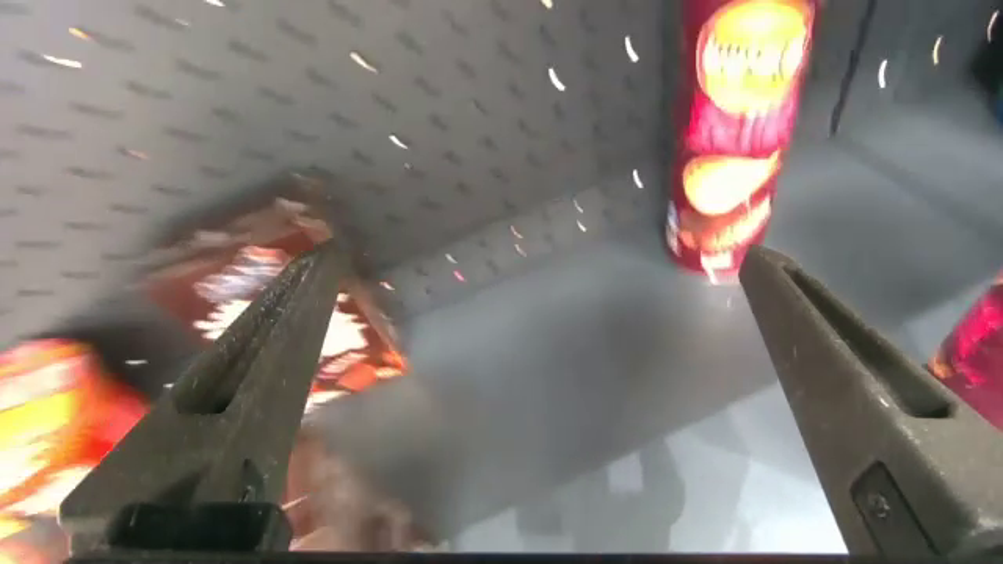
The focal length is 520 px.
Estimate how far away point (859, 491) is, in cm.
8.1
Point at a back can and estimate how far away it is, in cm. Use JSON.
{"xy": [729, 141], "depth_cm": 26.6}
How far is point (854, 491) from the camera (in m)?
0.08
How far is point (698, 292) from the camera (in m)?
0.36
